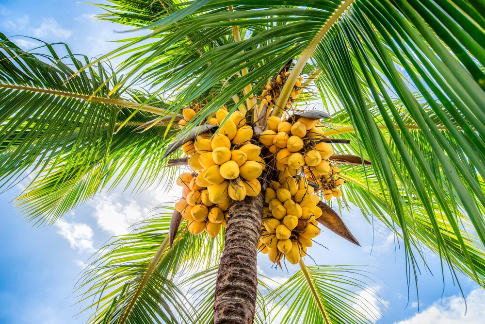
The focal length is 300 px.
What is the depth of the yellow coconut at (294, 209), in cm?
180.4
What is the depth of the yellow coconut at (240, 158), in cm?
152.8
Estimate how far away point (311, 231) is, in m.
1.87
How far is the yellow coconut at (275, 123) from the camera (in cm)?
181.4
